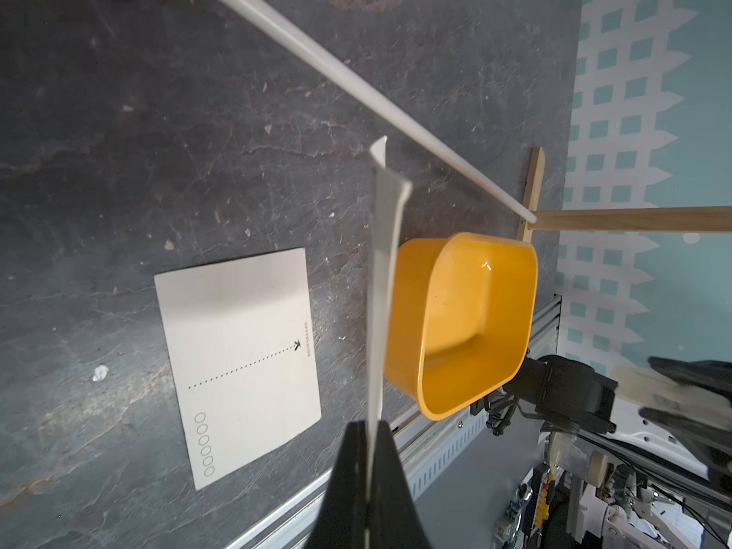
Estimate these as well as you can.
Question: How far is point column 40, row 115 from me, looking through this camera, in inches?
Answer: 5.3 inches

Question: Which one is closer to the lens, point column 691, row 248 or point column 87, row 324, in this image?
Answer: Point column 87, row 324

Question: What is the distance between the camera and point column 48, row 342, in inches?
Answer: 5.8 inches

